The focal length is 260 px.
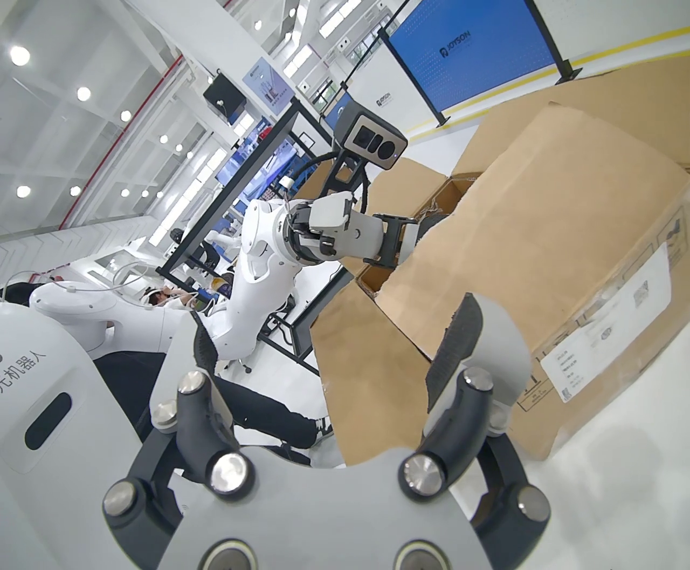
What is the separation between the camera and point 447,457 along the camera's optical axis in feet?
0.204

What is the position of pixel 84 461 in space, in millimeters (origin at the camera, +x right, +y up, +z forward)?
(-279, -192, 265)

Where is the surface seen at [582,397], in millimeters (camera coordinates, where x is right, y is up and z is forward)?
(218, -99, 221)

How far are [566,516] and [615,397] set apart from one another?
0.401 ft

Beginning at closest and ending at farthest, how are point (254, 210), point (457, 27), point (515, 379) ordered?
point (515, 379) < point (254, 210) < point (457, 27)

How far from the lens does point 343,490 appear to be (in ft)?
0.184

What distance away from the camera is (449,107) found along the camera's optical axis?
2456 mm

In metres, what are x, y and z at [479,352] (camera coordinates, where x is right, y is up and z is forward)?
(0.042, -0.020, 0.077)

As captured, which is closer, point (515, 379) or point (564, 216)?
point (515, 379)

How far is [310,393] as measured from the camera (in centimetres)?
152.6

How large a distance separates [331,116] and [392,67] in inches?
43.67

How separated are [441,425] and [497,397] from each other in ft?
0.071

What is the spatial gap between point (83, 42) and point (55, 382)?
4.507 m

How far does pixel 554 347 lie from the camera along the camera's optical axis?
18.7 cm

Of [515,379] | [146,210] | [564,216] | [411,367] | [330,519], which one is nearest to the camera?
[330,519]

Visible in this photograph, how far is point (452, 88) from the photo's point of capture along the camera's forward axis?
225.6 cm

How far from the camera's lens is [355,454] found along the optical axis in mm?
232

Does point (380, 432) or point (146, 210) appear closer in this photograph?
point (380, 432)

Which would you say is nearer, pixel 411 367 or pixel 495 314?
pixel 495 314

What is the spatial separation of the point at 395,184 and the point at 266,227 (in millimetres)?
290

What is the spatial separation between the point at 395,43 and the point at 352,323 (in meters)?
2.837

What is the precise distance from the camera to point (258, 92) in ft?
10.549

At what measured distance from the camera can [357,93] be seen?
2889 millimetres
